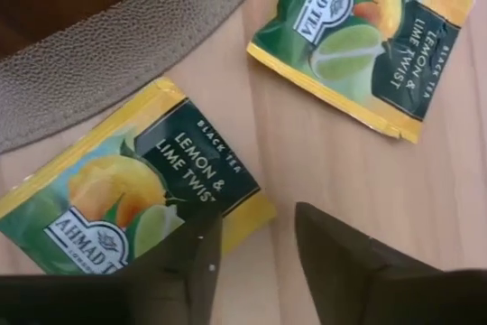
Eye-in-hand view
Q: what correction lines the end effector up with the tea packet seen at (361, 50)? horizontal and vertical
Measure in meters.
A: 0.038 meters right; 0.058 meters up
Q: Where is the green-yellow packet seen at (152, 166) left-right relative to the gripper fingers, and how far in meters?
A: 0.039 meters left
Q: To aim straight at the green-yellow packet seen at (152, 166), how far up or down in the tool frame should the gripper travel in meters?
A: 0.019 meters up
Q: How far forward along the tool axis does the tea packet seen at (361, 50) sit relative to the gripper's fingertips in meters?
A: 0.024 meters
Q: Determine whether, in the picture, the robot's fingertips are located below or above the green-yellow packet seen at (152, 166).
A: below
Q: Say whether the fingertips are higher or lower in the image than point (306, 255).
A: higher
